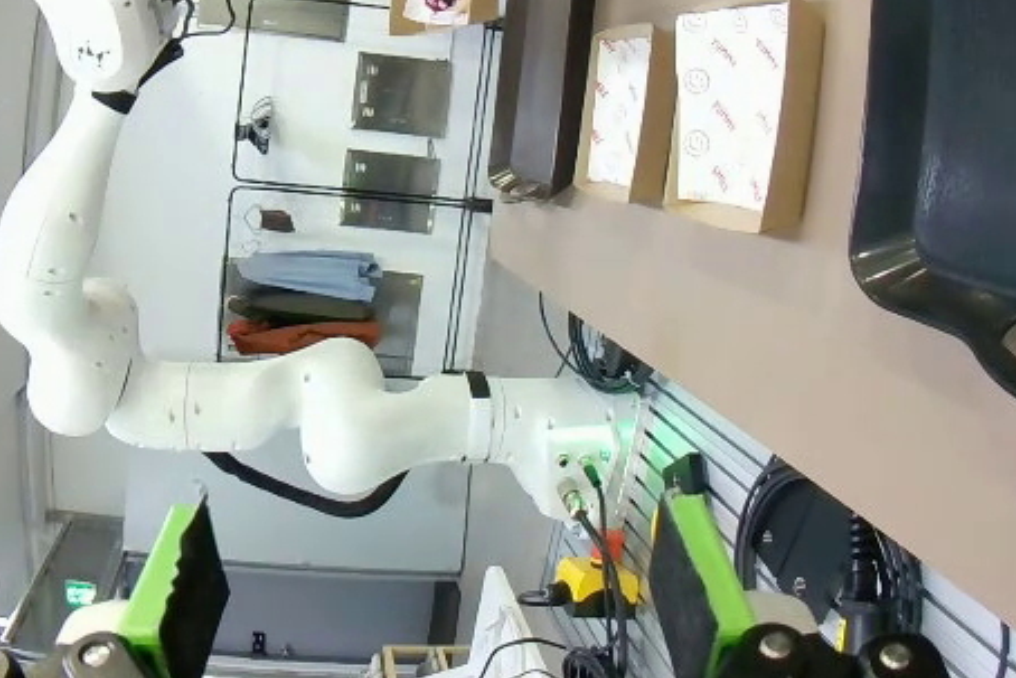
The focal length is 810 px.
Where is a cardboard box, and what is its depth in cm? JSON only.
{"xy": [641, 124], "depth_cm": 60.5}
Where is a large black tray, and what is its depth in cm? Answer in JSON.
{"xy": [992, 198], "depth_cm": 28.1}
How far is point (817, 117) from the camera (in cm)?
41.6
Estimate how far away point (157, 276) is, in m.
4.172
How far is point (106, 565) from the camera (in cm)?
412.6
